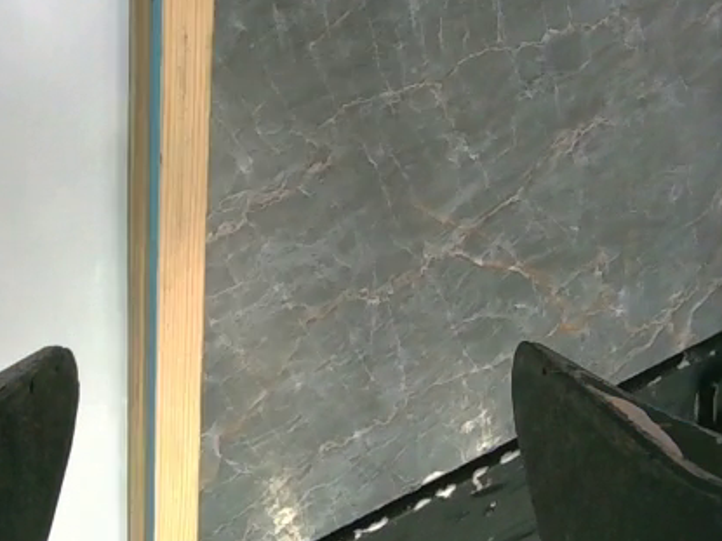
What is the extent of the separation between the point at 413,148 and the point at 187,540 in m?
0.15

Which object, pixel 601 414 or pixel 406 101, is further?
pixel 406 101

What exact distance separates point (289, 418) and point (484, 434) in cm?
9.3

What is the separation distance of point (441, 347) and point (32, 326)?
150 mm

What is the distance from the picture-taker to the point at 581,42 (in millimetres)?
284

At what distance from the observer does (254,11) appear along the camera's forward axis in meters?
0.22

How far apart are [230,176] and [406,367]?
0.10 m

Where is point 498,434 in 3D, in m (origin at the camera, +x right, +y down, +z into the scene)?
(0.057, 0.069, 0.322)

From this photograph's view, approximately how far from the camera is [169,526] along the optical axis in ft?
0.78

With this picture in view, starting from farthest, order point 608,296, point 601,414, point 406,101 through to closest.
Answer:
point 608,296, point 406,101, point 601,414

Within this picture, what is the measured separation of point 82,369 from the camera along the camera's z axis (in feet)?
0.73

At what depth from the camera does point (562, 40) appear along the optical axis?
11.01 inches

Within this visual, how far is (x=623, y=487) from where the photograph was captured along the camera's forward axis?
0.330ft

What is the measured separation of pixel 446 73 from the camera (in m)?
0.26

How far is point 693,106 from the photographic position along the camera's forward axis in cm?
32.3

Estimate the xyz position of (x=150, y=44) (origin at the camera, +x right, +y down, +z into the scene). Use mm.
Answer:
(-57, -61, 199)

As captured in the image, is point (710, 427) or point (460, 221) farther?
point (710, 427)

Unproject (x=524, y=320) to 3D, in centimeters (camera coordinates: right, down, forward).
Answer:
(6.5, 2.0, 31.1)

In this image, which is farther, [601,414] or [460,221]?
[460,221]

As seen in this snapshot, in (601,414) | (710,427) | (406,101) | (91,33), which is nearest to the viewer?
(601,414)

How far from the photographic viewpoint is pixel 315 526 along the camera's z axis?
0.29 metres

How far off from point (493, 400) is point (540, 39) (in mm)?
143

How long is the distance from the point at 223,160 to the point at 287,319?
6.0 cm
